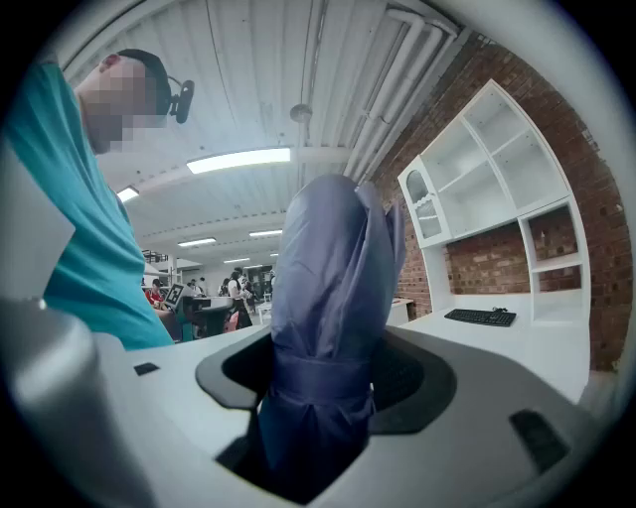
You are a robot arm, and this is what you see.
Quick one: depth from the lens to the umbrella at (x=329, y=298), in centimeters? 7
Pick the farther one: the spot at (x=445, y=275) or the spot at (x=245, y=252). spot at (x=245, y=252)
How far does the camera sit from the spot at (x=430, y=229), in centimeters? 94
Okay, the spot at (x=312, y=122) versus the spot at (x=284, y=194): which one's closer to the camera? spot at (x=312, y=122)
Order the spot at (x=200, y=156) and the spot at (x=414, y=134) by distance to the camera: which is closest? spot at (x=414, y=134)
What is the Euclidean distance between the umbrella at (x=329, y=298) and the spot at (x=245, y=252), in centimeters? 497
